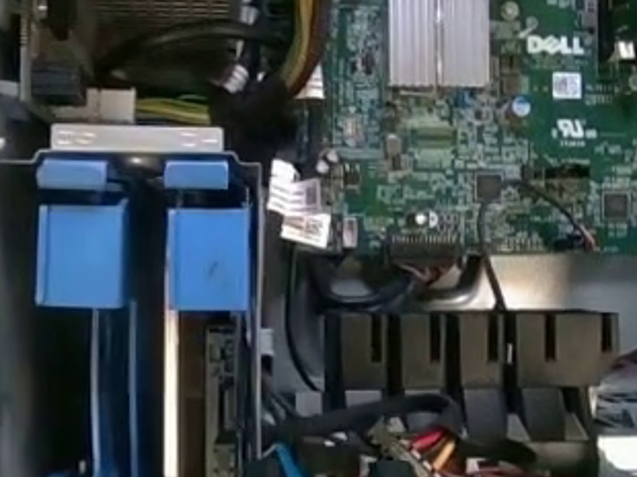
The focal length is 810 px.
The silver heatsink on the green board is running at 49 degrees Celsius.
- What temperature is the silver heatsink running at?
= 49 degrees Celsius
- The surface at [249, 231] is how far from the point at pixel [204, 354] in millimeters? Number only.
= 35
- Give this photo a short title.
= Inside an open Dell computer
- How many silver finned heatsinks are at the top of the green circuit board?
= One
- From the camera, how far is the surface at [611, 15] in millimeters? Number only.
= 360
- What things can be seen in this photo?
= A green circuit board, a silver heatsink, blue plastic latches, black plastic parts, white labels, and bundles of cables.
